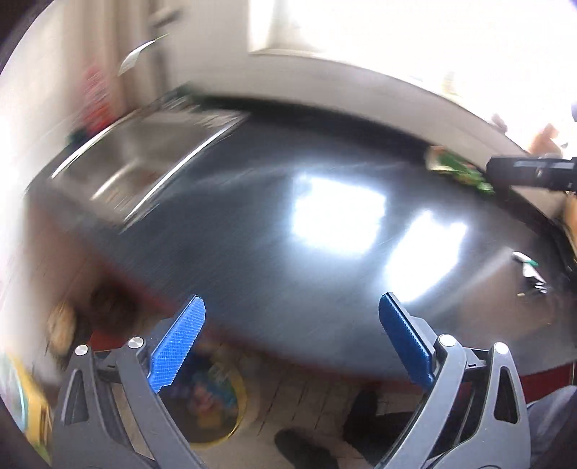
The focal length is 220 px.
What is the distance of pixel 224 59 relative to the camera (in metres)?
0.45

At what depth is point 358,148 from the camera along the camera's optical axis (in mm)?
437

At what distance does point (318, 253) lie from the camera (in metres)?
0.26

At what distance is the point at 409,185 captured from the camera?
1.224 feet

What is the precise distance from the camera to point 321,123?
50.6 cm

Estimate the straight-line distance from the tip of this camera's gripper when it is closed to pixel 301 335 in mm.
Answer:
90

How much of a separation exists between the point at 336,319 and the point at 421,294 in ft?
0.38

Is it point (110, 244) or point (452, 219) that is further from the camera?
point (452, 219)

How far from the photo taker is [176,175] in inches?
13.02

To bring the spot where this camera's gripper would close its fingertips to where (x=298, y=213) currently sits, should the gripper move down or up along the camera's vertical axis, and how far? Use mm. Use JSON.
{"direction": "up", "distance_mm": 62}

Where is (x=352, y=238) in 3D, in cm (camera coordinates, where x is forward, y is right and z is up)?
(27.6, 8.0, -0.5)

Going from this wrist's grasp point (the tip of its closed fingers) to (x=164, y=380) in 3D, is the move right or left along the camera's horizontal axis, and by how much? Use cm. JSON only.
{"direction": "left", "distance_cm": 4.7}

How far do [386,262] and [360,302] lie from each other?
0.222 ft

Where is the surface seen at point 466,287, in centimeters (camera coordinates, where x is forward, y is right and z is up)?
(23.9, 25.7, -7.7)

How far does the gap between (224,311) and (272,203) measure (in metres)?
0.16

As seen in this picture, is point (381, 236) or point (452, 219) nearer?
point (381, 236)

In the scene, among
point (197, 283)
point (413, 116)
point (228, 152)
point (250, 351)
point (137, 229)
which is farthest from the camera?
point (413, 116)

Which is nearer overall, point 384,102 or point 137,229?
point 137,229

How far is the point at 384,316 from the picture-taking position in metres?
0.10

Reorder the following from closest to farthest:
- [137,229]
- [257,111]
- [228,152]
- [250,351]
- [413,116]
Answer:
[250,351] < [137,229] < [228,152] < [413,116] < [257,111]

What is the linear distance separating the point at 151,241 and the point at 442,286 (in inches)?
15.17

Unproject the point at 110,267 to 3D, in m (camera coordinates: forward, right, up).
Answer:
(0.214, -0.229, -0.043)

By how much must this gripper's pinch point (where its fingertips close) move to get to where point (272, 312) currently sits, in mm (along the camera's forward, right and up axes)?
(77, -16, -41)

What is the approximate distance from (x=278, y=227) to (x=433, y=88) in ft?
1.72

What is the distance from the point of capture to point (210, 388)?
0.45m

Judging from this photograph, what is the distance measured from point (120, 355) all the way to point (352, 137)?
21.15 inches

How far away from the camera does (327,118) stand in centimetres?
50.0
